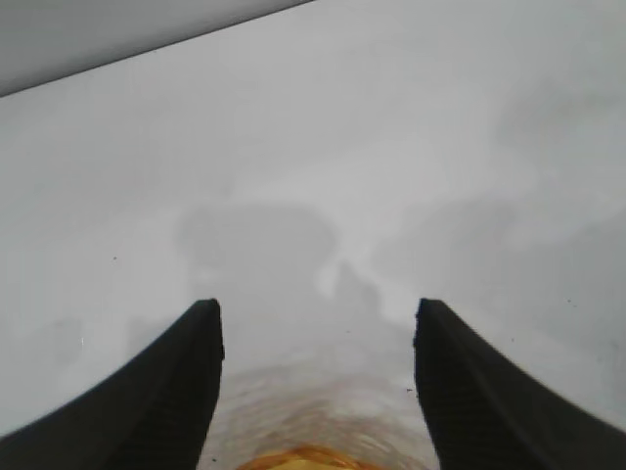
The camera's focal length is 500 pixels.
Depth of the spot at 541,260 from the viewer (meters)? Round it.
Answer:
approximately 0.28 meters
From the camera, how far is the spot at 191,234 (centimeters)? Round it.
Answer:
approximately 28 centimeters
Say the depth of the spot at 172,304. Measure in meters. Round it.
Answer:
approximately 0.28 meters
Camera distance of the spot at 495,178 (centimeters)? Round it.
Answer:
approximately 29 centimeters
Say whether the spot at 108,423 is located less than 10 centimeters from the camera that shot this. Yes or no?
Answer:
yes
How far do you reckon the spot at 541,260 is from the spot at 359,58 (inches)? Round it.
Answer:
approximately 6 inches
